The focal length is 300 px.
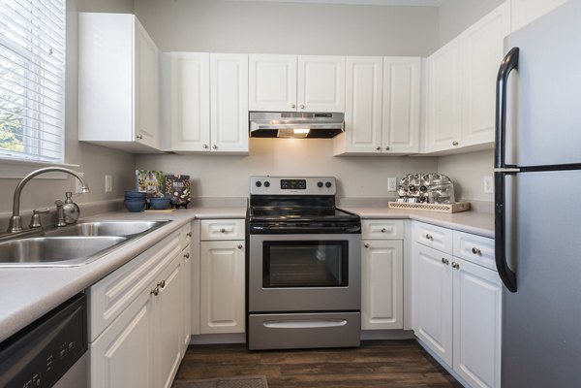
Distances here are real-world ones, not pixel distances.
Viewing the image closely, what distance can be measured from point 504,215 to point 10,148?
1985 mm

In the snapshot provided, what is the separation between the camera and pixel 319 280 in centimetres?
200

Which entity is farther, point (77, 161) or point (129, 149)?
point (129, 149)

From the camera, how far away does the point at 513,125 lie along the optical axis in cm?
107

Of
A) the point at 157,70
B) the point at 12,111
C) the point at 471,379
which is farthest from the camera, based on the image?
the point at 157,70

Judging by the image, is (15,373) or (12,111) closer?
(15,373)

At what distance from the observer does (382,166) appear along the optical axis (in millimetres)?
2723

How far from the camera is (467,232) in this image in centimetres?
150

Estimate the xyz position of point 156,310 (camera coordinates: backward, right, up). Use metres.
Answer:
(-1.26, -0.56, -0.49)

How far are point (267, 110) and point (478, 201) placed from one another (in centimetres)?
169

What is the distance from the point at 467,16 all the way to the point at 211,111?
2.12 meters

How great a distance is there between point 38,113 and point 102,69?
450 millimetres

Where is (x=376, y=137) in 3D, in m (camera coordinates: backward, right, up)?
(-2.40, 0.68, 0.45)

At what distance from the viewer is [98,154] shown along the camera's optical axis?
77.1 inches

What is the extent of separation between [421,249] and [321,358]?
3.10ft

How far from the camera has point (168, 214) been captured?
1.96 metres

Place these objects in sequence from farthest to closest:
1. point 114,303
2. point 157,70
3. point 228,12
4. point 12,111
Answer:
point 228,12 → point 157,70 → point 12,111 → point 114,303

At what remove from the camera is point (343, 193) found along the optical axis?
2.71 m

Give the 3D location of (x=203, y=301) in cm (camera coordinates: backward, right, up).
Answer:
(-200, -58, -71)

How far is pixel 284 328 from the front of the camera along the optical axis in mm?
1967

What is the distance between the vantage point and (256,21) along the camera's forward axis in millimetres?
2578

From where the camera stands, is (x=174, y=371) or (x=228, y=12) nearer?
(x=174, y=371)

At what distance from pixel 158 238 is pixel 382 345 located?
1.69 metres
